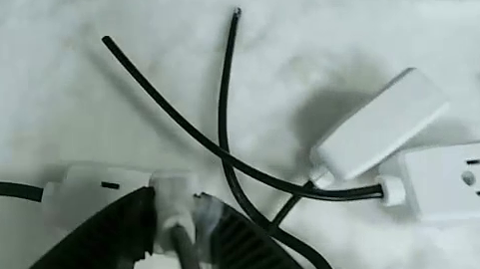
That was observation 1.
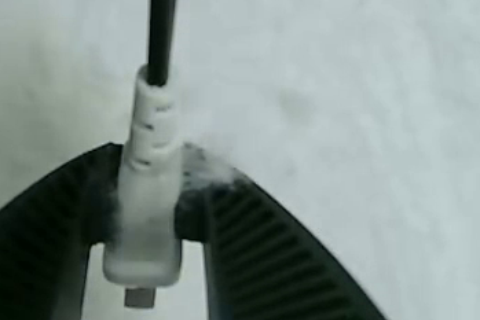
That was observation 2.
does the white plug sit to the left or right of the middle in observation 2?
Left
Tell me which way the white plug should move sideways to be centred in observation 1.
Left
